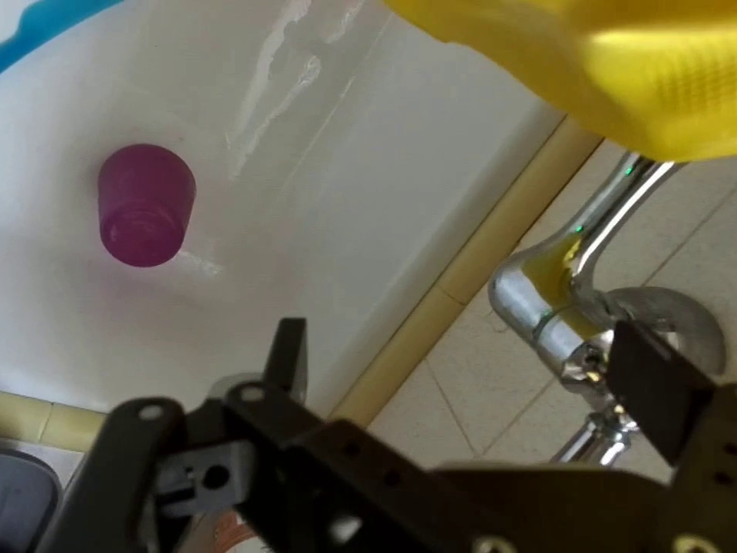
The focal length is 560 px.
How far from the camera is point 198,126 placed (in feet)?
1.490

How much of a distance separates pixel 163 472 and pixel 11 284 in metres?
0.388

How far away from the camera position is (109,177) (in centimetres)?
43.0

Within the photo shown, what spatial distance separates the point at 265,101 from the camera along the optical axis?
458mm

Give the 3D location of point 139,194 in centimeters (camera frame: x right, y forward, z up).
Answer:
(-16.5, 40.0, 5.9)

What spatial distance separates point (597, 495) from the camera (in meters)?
0.090

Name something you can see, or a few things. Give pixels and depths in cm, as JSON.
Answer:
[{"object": "faucet", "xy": [545, 315], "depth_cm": 21.4}]

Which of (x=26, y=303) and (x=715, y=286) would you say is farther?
(x=26, y=303)

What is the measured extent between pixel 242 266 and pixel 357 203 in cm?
13.4

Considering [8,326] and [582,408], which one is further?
[8,326]

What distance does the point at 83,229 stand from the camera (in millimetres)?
464

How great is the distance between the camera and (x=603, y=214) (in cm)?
21.9

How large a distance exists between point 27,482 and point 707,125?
36.2 centimetres

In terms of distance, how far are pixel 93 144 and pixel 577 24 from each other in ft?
1.330

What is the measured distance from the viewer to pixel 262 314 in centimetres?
49.6

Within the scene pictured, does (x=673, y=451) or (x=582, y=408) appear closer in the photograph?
(x=673, y=451)

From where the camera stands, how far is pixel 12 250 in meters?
0.429

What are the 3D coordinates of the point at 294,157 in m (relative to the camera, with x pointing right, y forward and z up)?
(-0.065, 0.488, 0.104)
